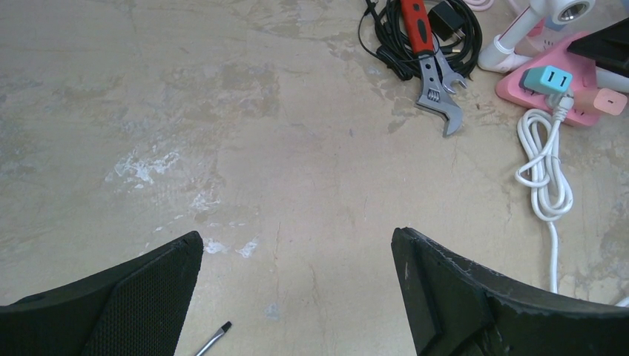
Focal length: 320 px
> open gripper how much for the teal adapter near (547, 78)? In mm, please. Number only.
36
